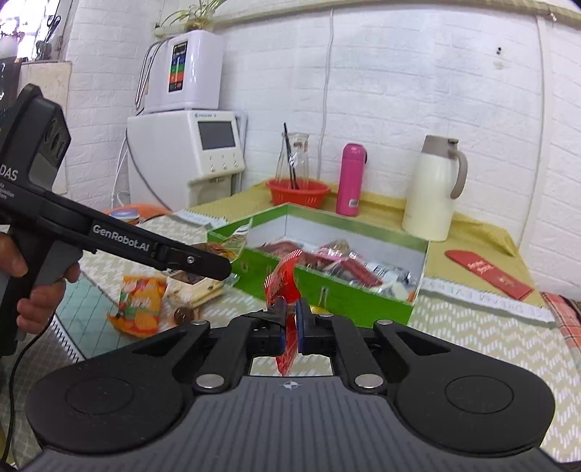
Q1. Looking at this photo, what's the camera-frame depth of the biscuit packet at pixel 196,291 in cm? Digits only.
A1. 31.4

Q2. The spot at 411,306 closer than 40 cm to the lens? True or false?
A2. True

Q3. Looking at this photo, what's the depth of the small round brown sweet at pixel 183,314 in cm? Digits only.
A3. 27.8

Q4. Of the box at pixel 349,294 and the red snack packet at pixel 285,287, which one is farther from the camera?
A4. box

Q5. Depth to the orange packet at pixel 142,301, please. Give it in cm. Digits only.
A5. 27.4

